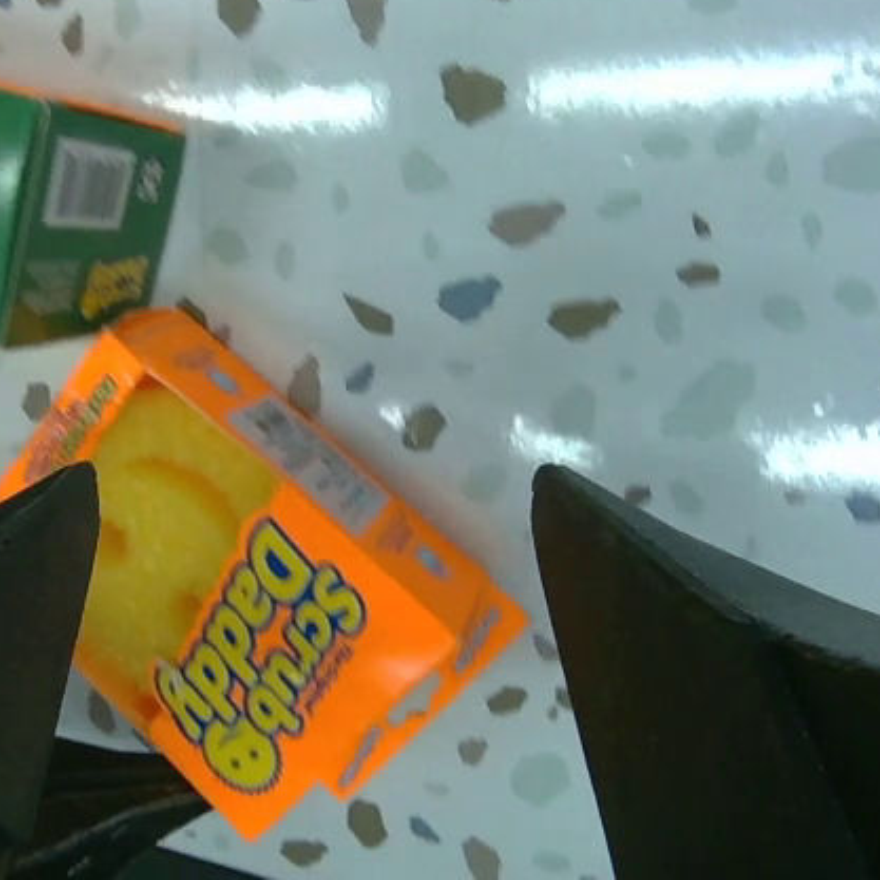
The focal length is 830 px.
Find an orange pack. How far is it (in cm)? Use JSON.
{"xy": [342, 621], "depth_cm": 22.7}
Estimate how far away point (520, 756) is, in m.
0.261
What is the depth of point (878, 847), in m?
0.061
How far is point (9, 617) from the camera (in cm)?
10.6
